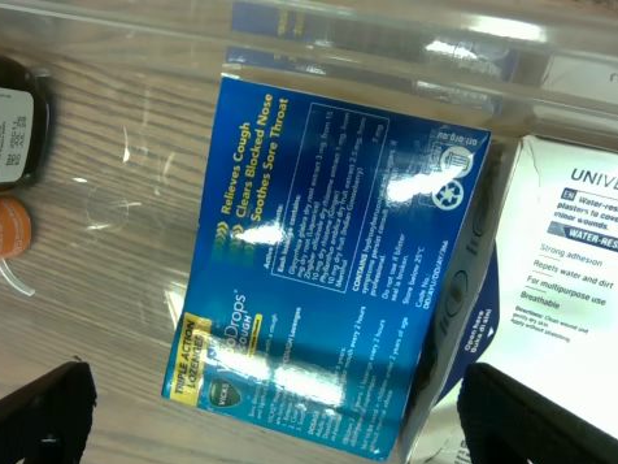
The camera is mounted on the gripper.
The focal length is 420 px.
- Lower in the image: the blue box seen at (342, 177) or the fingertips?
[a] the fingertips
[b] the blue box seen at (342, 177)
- a
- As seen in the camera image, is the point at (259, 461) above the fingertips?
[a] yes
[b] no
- b
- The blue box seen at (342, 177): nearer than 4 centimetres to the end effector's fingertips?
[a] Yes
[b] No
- b
